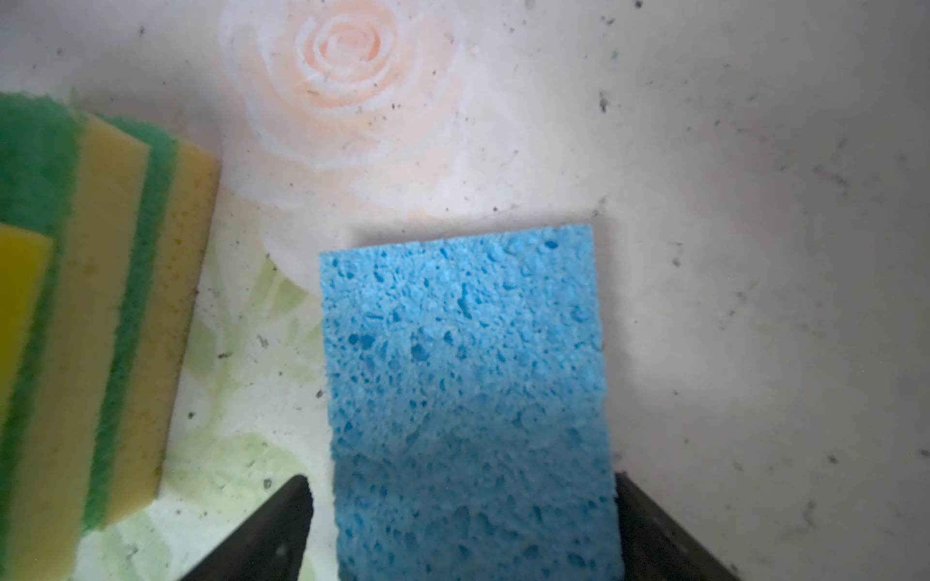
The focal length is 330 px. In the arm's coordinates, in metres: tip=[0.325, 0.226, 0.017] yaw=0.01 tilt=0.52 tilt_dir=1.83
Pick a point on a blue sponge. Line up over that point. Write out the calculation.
Blue sponge: at (472, 485)
Going straight down, the gripper lands at: (452, 494)
Error right in the picture: about 0.007 m
Error up in the picture: about 0.008 m
Picture right, in the arm's axes = (cos(yaw), sin(yaw)) = (cos(0.01), sin(0.01)) = (1.000, 0.010)
Picture up, in the arm's axes = (-sin(yaw), cos(yaw)) = (-0.010, 1.000)
Move = error right * picture right + error up * picture up = 0.007 * (1.000, 0.010) + 0.008 * (-0.010, 1.000) = (0.007, 0.008) m
Goal = tip + move = (0.325, 0.226) + (0.007, 0.008) = (0.332, 0.234) m
Length of the move = sqrt(0.007^2 + 0.008^2) = 0.011 m
Lined up before moving (within 0.02 m)? 0.011 < 0.02, so yes
